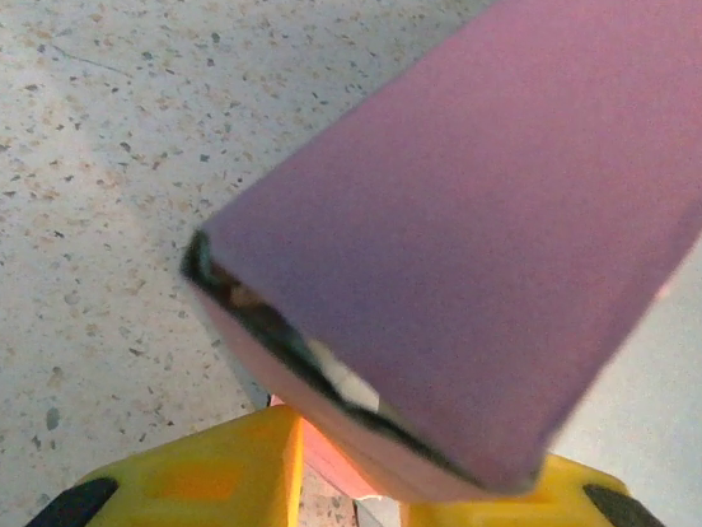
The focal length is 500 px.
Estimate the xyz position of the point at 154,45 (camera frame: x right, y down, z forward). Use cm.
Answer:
(-7.2, -8.0, 17.7)

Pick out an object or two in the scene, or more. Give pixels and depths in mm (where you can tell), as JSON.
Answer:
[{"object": "speckled counter", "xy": [76, 136], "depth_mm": 159}, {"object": "pink paper box", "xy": [482, 200]}]

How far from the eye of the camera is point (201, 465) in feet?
0.232

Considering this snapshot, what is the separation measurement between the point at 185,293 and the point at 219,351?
0.021m

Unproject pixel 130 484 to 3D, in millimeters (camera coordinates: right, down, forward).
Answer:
(-28, 28, 63)

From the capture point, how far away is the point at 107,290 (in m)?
0.147

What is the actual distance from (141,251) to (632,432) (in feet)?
0.607

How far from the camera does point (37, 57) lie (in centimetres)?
16.3

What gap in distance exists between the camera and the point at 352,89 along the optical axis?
0.646 feet

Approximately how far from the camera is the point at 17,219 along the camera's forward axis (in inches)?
5.74

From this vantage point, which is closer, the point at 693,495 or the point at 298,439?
the point at 298,439

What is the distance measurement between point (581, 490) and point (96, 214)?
5.84 inches

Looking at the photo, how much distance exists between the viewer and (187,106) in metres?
0.174

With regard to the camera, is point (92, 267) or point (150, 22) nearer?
point (92, 267)

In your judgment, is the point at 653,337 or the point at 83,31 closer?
the point at 83,31

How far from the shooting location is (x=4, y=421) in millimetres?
130

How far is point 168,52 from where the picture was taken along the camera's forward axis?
17.8 centimetres

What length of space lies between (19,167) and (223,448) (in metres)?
0.129
